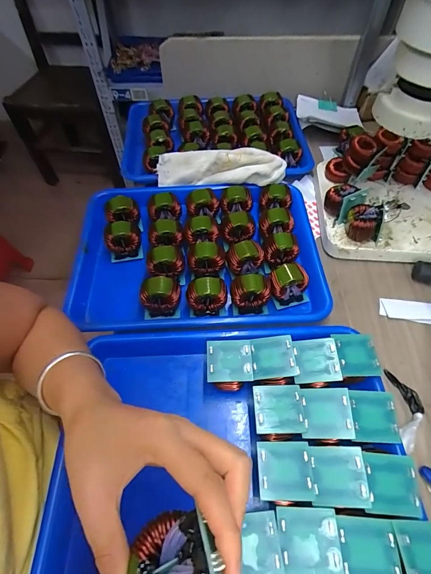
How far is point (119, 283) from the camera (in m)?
0.413
